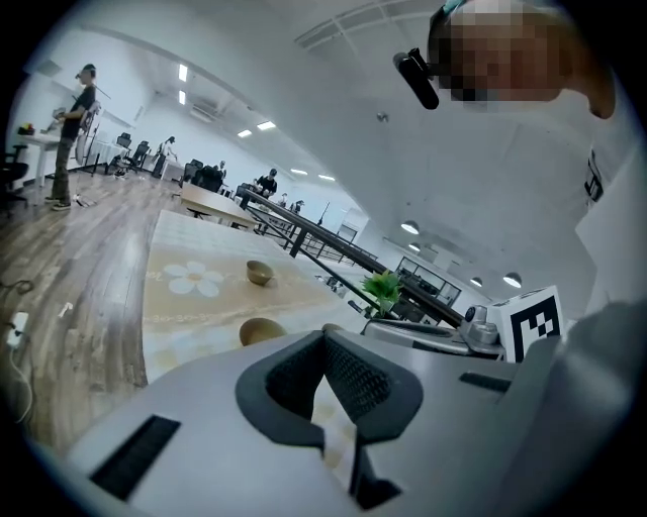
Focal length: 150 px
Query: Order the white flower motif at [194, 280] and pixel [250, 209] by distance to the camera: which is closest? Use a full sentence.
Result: From the camera's viewpoint, the closer of the white flower motif at [194, 280] and pixel [250, 209] is the white flower motif at [194, 280].
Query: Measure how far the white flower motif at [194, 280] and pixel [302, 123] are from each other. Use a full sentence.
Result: Pixel [302, 123] lies at a distance from the white flower motif at [194, 280] of about 2813 mm.
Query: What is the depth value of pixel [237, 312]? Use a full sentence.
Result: In camera coordinates, pixel [237, 312] has a depth of 364 mm.
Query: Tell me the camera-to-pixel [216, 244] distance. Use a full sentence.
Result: Pixel [216, 244] has a depth from the camera of 628 mm.
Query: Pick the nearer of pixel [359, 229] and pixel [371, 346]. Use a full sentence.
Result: Measured from the camera, the closer of pixel [359, 229] and pixel [371, 346] is pixel [371, 346].
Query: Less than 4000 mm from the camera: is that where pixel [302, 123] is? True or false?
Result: True
